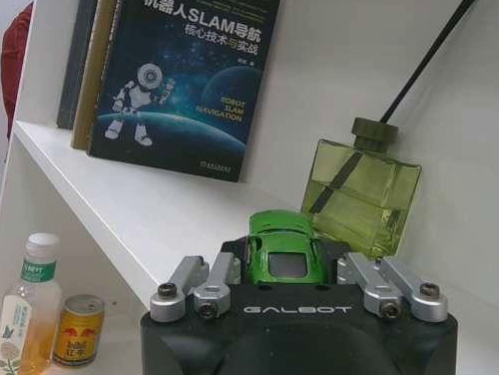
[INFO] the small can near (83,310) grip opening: 0.060 metres
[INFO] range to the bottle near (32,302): 0.523 metres
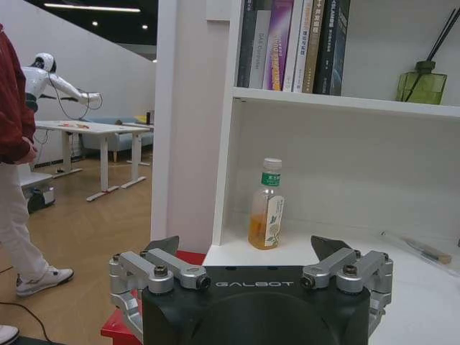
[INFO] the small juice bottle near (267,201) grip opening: 0.068 metres
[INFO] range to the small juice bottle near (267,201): 0.614 metres
